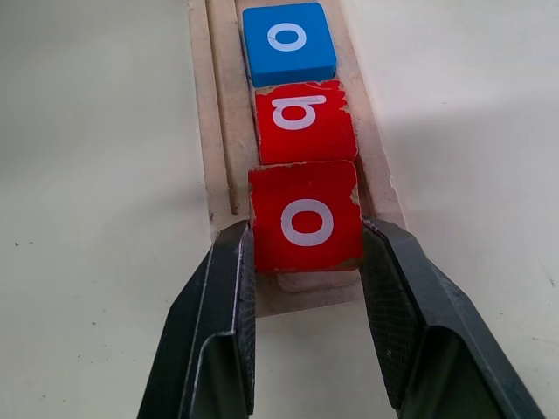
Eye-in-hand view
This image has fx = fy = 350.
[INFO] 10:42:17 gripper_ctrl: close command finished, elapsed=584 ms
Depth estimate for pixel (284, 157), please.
Approximately 10.7 cm
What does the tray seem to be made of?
Wood
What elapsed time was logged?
584 ms
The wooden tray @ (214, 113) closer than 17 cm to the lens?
Yep
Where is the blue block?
The blue block is in the tray, next to a red block.
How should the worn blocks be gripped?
Gently, by their sides
